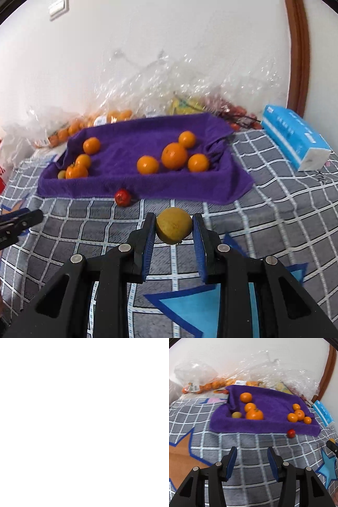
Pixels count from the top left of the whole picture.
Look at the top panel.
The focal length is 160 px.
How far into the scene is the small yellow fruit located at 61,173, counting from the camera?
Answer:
approx. 25.6 centimetres
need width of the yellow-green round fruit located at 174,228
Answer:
approx. 2.7 centimetres
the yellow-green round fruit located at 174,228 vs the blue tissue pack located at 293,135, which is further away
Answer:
the blue tissue pack
